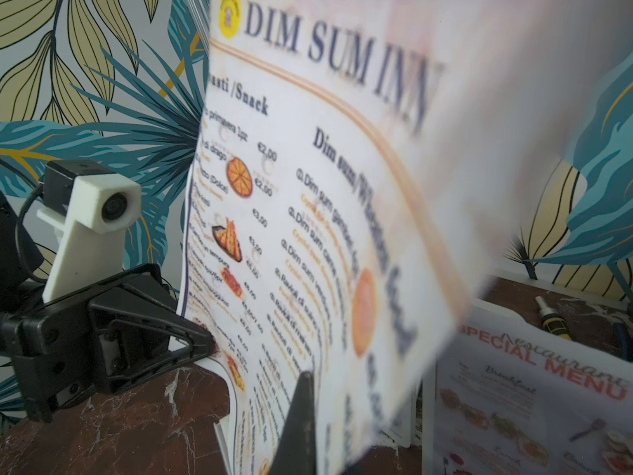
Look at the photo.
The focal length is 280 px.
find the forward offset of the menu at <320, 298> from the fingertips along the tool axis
About 1.4 centimetres.
